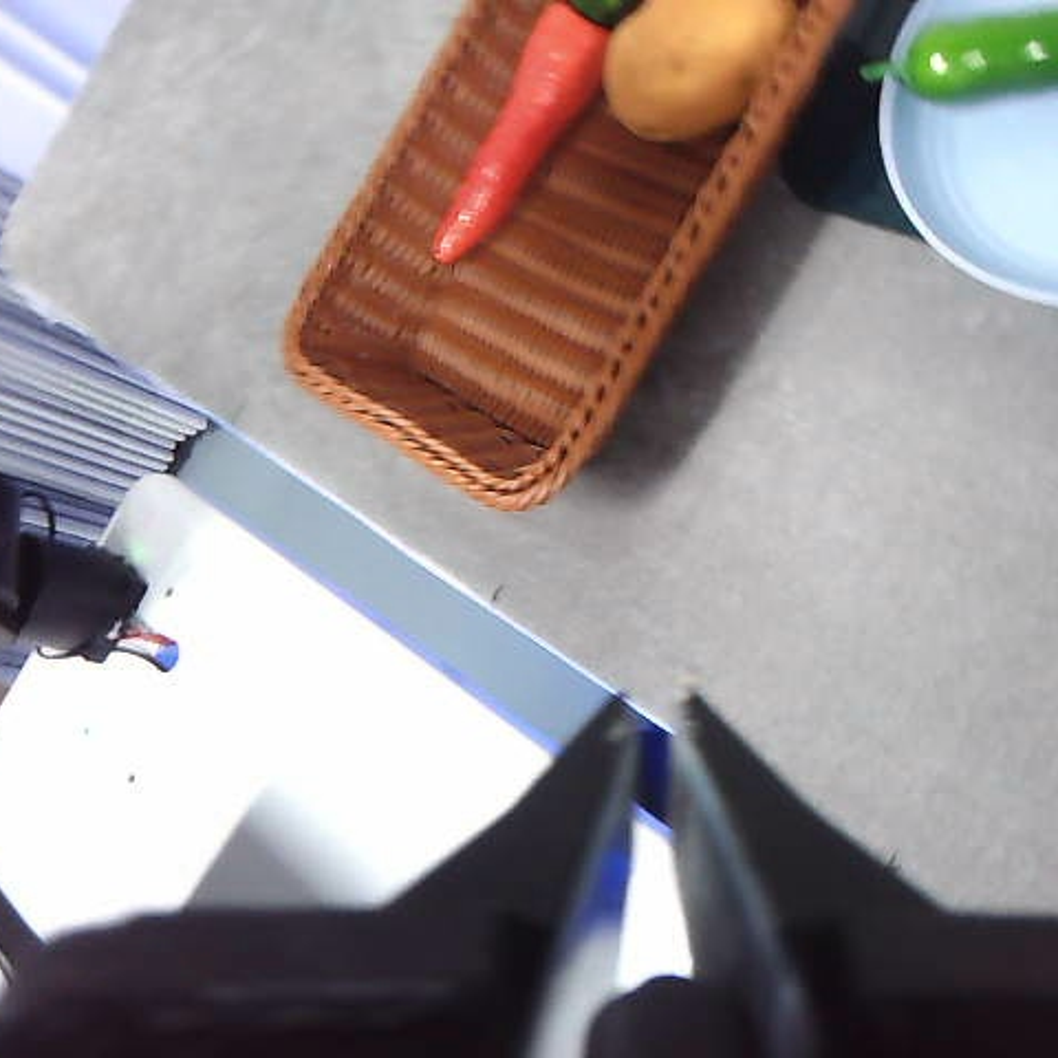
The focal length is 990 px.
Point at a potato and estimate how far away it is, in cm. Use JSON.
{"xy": [688, 60], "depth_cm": 41.9}
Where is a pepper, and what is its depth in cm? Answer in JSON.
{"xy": [1006, 54], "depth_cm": 39.5}
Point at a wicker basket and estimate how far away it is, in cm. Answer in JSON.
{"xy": [497, 362], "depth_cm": 49.9}
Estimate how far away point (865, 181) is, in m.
0.443
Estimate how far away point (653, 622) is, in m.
0.440
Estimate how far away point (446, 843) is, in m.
0.455
